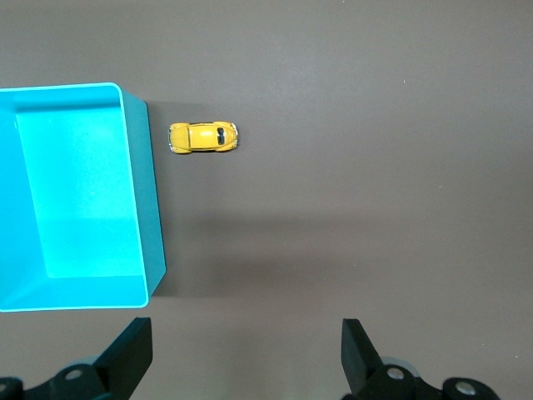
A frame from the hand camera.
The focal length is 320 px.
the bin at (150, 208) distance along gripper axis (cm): 33.9
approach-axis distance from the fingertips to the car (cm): 35.1
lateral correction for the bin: left
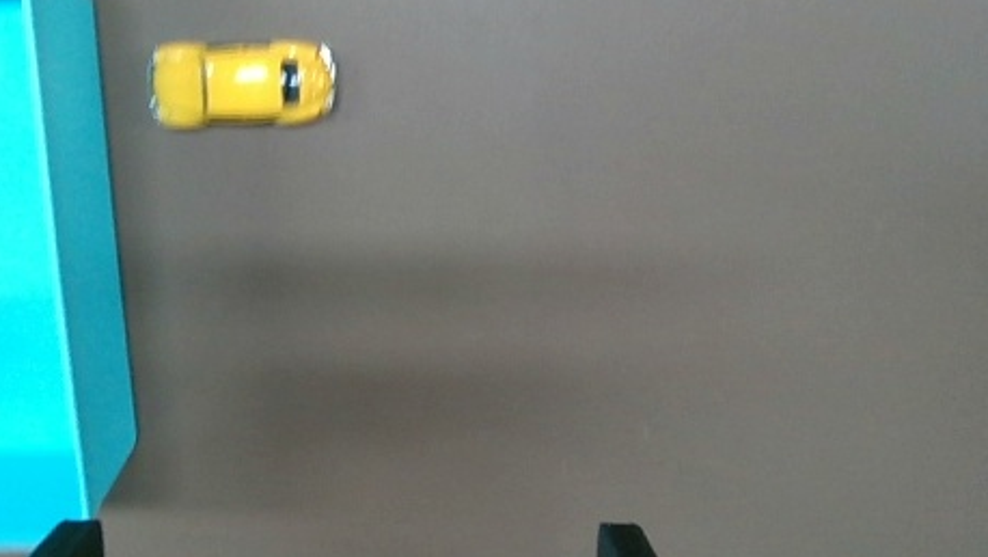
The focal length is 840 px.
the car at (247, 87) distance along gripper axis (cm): 32.9
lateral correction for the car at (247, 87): left
